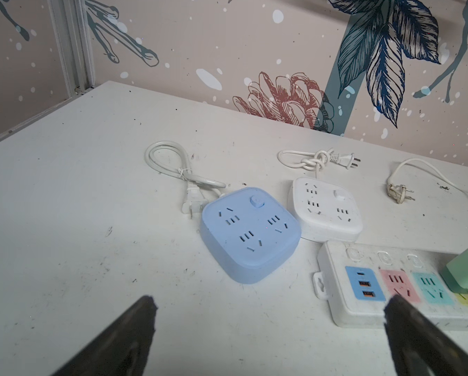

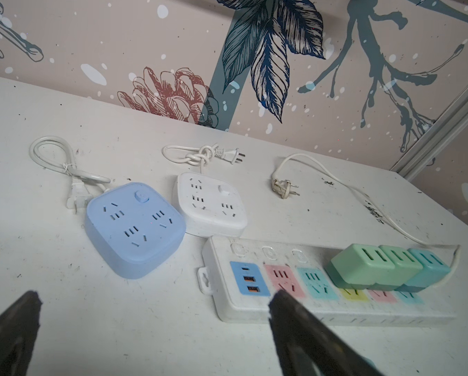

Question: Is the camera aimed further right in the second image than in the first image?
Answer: Yes.

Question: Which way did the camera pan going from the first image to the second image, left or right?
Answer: Right.

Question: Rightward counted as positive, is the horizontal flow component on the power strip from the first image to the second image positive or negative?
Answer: Negative.

